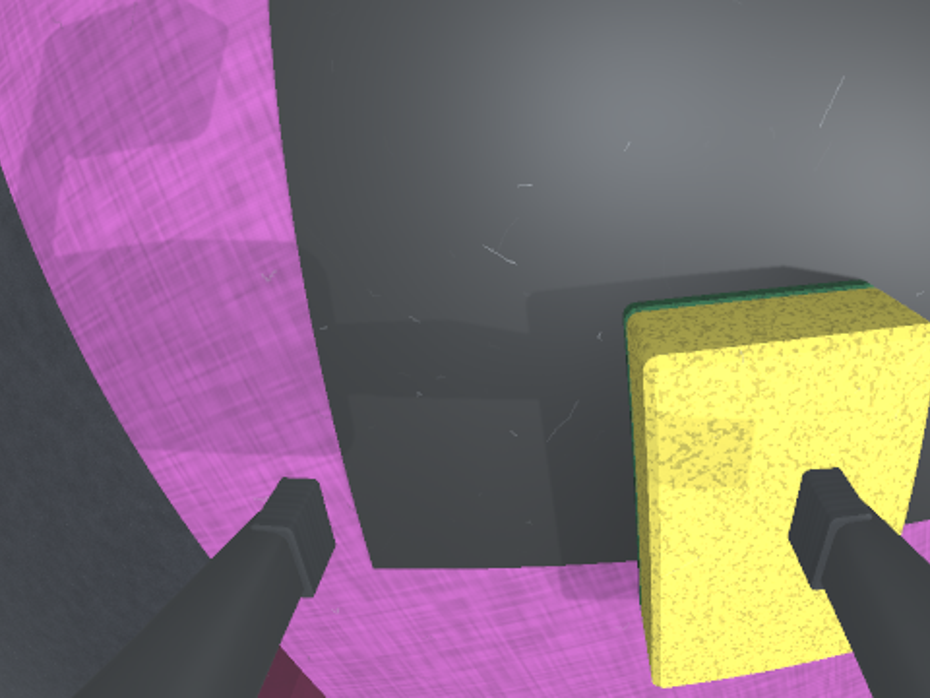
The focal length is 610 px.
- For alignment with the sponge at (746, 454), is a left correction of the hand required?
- no
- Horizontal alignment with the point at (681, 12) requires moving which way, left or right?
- right
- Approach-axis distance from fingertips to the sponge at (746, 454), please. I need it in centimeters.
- approx. 1.6 centimeters
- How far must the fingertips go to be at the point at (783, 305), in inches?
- approx. 2.6 inches
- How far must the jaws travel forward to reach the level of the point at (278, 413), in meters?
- approx. 0.052 meters
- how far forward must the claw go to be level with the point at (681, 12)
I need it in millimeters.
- approx. 52 millimeters
